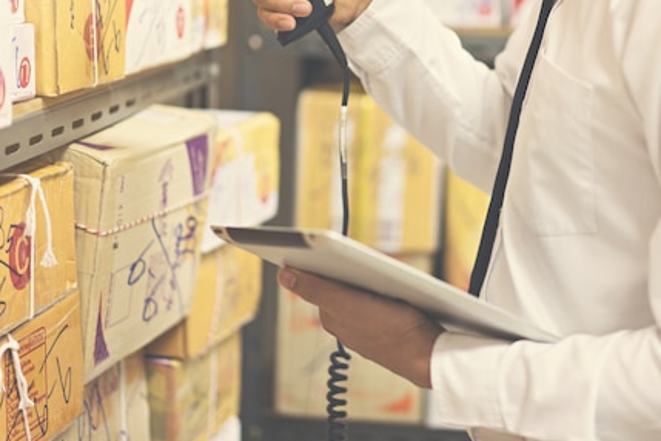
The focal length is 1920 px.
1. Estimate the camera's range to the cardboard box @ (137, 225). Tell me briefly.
From the viewpoint of this photo, the cardboard box @ (137, 225) is 156.9cm away.
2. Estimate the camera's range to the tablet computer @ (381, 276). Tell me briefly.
From the viewpoint of this photo, the tablet computer @ (381, 276) is 129.9cm away.
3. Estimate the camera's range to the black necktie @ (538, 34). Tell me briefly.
From the viewpoint of this photo, the black necktie @ (538, 34) is 145.1cm away.
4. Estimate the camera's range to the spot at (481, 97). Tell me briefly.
From the viewpoint of this photo, the spot at (481, 97) is 166.2cm away.
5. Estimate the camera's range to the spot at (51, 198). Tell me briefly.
From the viewpoint of this photo, the spot at (51, 198) is 141.3cm away.
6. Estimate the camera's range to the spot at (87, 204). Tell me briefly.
From the viewpoint of this photo, the spot at (87, 204) is 148.9cm away.
